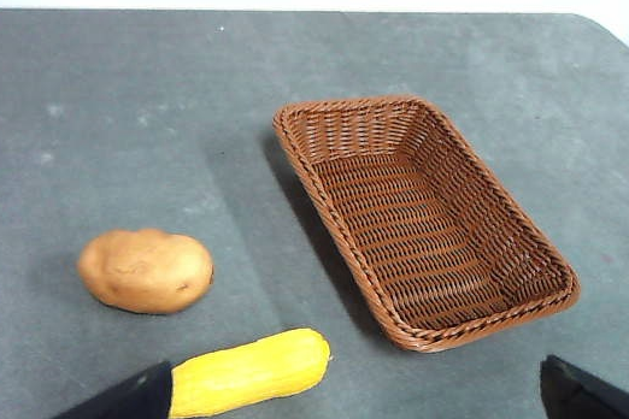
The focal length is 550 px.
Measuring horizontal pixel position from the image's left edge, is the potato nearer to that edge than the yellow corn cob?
Yes.
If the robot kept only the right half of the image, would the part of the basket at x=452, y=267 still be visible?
Yes.
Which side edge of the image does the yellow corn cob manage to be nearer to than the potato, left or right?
Right.
